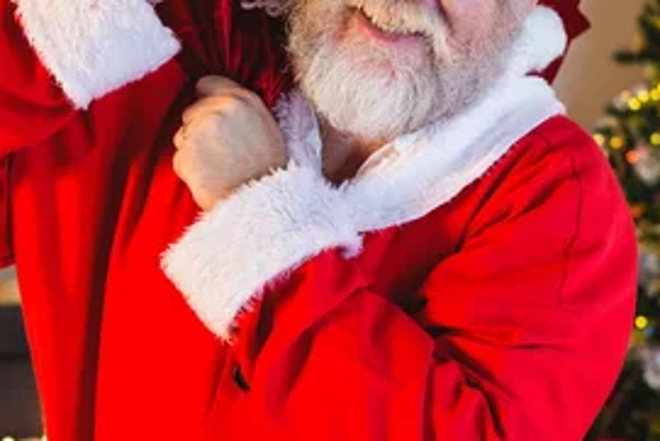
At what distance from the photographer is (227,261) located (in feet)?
3.51

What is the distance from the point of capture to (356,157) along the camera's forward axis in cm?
131

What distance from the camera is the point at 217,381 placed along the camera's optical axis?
3.83 ft

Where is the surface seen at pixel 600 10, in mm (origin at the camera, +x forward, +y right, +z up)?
(3928, 888, 688)

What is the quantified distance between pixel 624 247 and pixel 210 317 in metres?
0.41

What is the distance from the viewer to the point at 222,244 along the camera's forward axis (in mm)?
1079

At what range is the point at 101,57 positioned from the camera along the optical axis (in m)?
1.10

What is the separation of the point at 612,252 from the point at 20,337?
287 centimetres

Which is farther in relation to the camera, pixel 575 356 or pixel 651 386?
pixel 651 386

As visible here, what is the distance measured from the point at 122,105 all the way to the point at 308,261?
0.30 meters

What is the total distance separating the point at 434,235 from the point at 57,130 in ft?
1.26

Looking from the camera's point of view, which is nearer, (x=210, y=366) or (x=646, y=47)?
(x=210, y=366)

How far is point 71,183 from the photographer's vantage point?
1238 millimetres

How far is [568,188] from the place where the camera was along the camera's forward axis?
1139 millimetres

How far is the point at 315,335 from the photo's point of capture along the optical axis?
1041 mm

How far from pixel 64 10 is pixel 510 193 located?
0.45 m

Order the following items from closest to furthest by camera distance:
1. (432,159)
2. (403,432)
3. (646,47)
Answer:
(403,432), (432,159), (646,47)

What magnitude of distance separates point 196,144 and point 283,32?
0.24m

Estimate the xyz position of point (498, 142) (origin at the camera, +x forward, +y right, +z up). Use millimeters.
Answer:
(1200, 167, 78)

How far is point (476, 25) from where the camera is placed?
1.21 metres

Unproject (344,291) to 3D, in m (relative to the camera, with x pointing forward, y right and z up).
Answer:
(1.07, 0.01, -0.06)

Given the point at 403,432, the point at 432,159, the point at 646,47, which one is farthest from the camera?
the point at 646,47

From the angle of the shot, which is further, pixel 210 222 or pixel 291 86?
pixel 291 86
